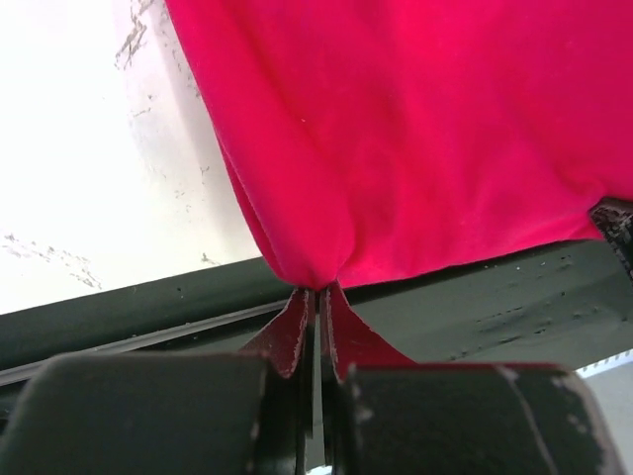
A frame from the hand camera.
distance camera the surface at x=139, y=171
159 mm.
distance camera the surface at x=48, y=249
159 mm.
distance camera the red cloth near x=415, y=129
163 mm.
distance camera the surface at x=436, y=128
166 mm.
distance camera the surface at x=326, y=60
149 mm.
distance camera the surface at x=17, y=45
133 mm.
